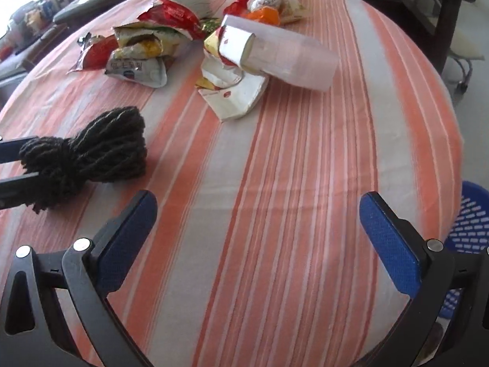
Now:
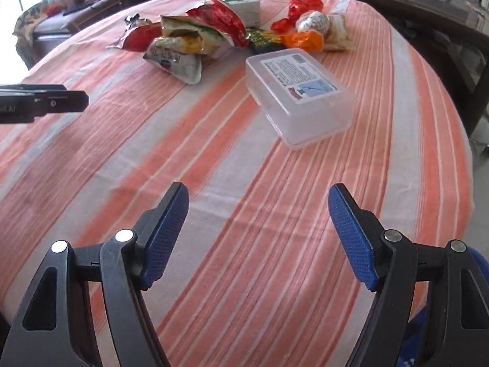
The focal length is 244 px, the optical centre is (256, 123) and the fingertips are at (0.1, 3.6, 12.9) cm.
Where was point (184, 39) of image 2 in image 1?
[142, 45]
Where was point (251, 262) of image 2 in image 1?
[268, 245]
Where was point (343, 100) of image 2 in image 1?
[312, 67]
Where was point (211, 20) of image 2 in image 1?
[164, 20]
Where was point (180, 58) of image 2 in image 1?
[142, 65]
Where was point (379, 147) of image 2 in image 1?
[358, 103]
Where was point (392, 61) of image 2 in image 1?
[350, 19]
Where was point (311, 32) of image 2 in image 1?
[265, 9]
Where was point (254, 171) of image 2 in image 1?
[245, 156]
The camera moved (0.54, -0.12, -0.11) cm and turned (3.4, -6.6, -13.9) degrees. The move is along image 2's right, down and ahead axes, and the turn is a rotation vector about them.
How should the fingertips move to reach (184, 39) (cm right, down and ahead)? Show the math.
Match in image 1: (142, 45)
Lens distortion: too large to triangulate
Depth by eye ≈ 22.1 cm
Right of the camera ≈ -7.1 cm
Down from the camera ≈ -8.2 cm
From the fingertips = (right, down, depth) - fingertips = (-7.1, -8.2, 22.1) - (0.1, 3.6, 12.9) = (-7.2, -11.8, 9.2) cm
Between the fingers? no
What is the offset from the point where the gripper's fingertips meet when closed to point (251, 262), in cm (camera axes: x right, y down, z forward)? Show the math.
Match in image 1: (268, 245)
Lens distortion: too large to triangulate
Depth by eye ≈ 11.3 cm
Right of the camera ≈ -0.2 cm
Down from the camera ≈ 7.3 cm
From the fingertips = (right, down, depth) - fingertips = (-0.2, 7.3, 11.3) - (0.1, 3.6, 12.9) = (-0.3, 3.7, -1.6) cm
Between the fingers? no
